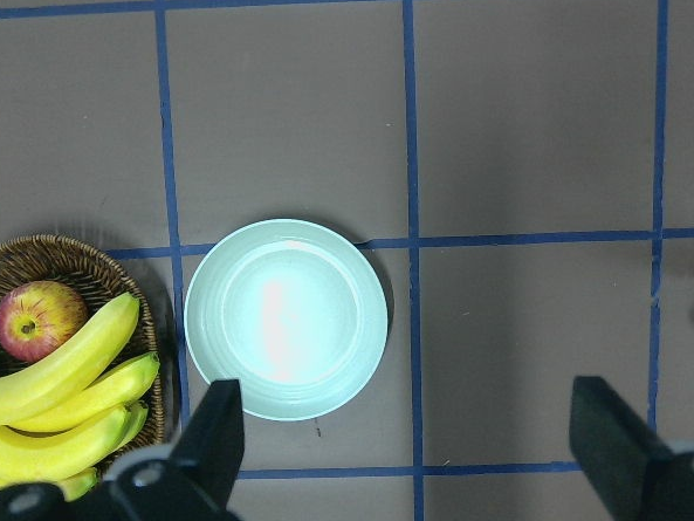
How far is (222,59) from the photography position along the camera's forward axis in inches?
20.88

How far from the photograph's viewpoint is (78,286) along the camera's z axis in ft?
1.79

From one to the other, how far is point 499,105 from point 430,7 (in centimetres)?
11.4

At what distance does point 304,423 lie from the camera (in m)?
0.57

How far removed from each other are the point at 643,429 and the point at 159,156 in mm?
515

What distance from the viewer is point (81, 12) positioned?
53.2 cm

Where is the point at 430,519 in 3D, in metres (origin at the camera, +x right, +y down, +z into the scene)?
(0.087, 0.271, 0.571)

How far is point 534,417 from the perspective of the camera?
1.817ft

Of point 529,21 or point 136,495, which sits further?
point 529,21

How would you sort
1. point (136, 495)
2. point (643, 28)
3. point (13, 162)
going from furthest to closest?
1. point (13, 162)
2. point (643, 28)
3. point (136, 495)

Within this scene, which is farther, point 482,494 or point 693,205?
point 482,494

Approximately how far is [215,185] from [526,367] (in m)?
0.36

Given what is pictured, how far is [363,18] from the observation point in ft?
1.70

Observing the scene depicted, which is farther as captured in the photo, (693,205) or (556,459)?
(556,459)

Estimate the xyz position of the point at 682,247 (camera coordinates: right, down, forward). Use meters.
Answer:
(0.331, -0.013, 0.528)

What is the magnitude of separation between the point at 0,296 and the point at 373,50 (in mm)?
430

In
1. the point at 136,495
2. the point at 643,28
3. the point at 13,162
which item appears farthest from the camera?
the point at 13,162

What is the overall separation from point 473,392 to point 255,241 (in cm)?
26.6

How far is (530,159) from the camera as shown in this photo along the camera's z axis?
1.725 ft

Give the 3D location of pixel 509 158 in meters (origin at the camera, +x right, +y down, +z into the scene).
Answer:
(0.158, -0.099, 0.527)

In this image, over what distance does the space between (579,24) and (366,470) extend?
48.9cm

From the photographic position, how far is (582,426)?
0.444 ft

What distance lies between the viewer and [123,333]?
50.2 cm
